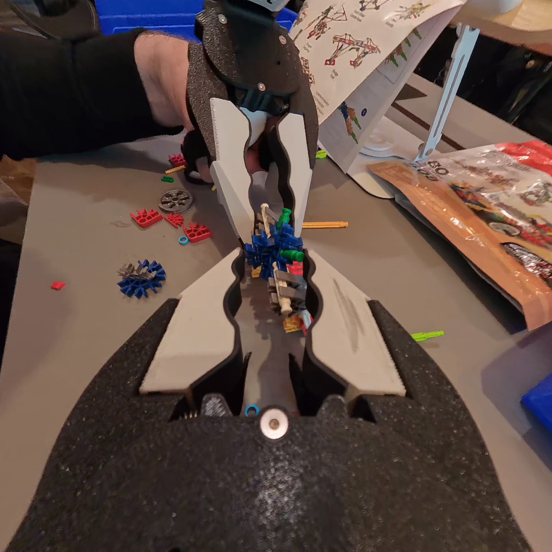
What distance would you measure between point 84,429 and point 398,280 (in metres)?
0.241

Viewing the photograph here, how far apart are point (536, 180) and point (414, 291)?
28.5cm

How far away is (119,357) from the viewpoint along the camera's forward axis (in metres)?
0.070

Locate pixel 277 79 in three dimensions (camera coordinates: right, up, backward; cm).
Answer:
(0.1, 14.0, -16.5)

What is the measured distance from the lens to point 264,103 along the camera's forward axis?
171 mm

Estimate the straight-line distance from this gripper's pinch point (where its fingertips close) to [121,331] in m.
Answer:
0.140

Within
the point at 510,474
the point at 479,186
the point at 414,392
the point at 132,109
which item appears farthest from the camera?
the point at 479,186

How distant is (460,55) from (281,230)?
0.857 feet

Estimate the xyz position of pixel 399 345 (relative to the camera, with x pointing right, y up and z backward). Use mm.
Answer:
(40, -22, -75)

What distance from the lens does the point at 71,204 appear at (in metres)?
0.257

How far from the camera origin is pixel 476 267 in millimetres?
218

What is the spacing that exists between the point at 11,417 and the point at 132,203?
0.208 meters

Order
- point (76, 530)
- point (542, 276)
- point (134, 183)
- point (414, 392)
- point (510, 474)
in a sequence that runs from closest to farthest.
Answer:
1. point (76, 530)
2. point (414, 392)
3. point (510, 474)
4. point (542, 276)
5. point (134, 183)

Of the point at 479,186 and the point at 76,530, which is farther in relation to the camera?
the point at 479,186

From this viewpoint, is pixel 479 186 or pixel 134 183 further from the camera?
pixel 479 186

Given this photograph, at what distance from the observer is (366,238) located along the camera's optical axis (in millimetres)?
255

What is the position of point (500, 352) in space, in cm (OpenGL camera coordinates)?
(18.6, -6.4, -19.3)

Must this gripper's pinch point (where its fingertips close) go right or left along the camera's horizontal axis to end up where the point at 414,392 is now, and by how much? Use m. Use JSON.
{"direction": "right", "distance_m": 0.037}

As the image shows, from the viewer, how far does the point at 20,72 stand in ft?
0.758

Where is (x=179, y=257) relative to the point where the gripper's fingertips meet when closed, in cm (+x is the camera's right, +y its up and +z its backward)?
(-9.5, 0.4, -7.5)

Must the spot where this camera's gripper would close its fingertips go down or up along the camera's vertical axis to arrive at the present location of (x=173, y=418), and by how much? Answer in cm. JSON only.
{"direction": "down", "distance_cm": 4.9}

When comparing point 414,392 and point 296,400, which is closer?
point 414,392

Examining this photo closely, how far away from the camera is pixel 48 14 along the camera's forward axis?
1.498 m

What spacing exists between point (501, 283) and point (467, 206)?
0.386ft

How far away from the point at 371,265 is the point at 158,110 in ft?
0.918

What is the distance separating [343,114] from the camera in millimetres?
261

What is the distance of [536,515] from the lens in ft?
0.454
